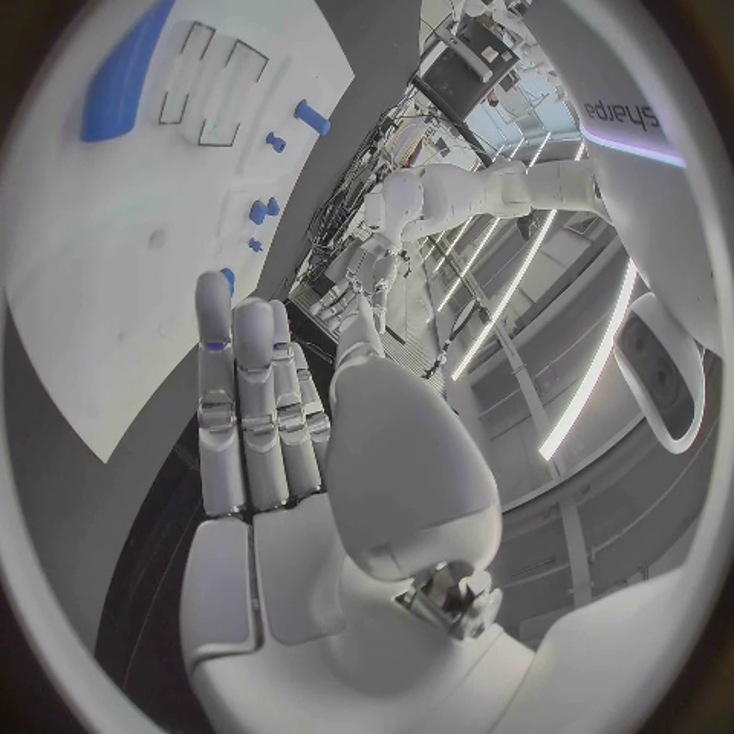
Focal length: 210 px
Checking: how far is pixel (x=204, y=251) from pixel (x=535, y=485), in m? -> 2.75 m
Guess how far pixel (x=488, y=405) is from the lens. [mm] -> 2626 mm
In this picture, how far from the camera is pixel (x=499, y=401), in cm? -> 248 cm
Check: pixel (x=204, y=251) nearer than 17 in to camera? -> yes
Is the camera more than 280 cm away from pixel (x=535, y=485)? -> no
